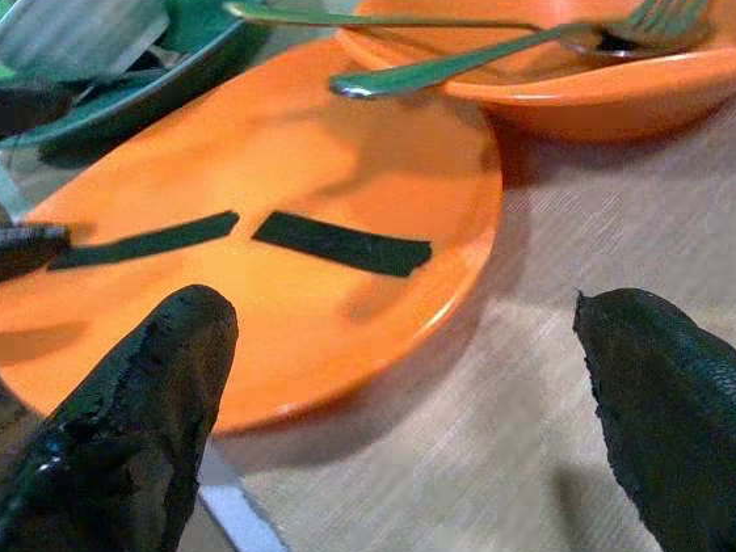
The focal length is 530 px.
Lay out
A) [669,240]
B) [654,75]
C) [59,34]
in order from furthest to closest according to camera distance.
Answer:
[59,34]
[669,240]
[654,75]

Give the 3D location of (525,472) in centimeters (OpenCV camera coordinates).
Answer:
(3.9, 4.9, 13.2)

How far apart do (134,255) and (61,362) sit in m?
0.06

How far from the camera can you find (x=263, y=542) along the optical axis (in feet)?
0.47

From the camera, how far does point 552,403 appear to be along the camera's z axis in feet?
0.47

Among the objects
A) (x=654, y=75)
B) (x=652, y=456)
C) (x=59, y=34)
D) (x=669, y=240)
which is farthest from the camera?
(x=59, y=34)

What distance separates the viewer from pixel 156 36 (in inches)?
14.20

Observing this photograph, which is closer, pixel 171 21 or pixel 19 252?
pixel 19 252

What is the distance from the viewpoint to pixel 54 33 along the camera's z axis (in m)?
0.32

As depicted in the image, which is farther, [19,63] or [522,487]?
[19,63]

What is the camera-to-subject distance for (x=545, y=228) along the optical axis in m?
0.18

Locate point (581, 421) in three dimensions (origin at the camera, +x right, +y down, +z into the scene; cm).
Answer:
(5.5, 3.7, 13.6)

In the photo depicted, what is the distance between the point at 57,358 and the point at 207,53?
18.6cm

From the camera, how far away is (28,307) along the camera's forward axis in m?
0.22

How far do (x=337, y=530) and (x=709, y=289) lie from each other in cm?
12.2

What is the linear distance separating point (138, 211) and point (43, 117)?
5.7 centimetres

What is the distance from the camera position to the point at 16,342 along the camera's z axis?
0.669ft

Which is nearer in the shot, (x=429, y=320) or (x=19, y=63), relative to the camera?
(x=429, y=320)

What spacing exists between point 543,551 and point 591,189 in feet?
0.39

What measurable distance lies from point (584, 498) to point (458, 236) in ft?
0.28

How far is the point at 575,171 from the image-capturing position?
0.19 metres

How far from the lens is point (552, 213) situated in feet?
0.60

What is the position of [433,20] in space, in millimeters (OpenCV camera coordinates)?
(27, -103, 213)
